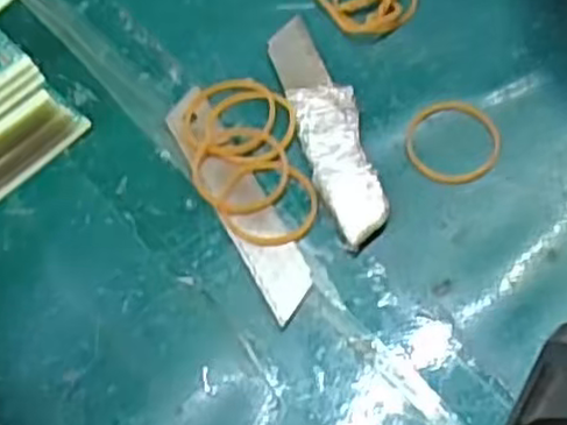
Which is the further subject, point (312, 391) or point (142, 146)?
point (142, 146)

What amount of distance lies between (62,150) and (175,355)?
9.2cm

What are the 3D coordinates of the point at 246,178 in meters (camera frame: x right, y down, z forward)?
(-0.013, -0.012, 0.276)

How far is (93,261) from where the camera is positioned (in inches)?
10.50

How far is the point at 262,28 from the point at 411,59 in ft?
0.197

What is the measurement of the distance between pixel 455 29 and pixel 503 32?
18mm

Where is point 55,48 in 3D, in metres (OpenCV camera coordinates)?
(-0.090, -0.065, 0.319)

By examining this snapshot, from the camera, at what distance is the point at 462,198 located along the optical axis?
26.6 centimetres

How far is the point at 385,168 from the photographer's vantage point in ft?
0.897

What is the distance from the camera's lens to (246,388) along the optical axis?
0.778 feet

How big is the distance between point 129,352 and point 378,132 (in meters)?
0.112

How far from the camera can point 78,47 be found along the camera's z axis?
0.318 meters

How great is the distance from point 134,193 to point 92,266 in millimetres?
30

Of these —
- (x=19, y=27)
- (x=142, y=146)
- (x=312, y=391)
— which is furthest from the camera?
(x=19, y=27)

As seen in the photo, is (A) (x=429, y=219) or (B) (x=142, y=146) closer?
(A) (x=429, y=219)

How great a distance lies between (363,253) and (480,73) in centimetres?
8.6

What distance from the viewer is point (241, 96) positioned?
298 mm

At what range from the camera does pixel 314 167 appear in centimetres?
27.2

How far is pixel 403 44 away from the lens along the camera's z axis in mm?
303

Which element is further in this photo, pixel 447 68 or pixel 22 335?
pixel 447 68

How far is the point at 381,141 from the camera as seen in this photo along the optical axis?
10.97 inches

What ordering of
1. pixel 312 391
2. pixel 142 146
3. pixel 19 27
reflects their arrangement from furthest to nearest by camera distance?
pixel 19 27 → pixel 142 146 → pixel 312 391

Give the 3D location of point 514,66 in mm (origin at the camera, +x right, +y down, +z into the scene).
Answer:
(85, -54, 292)
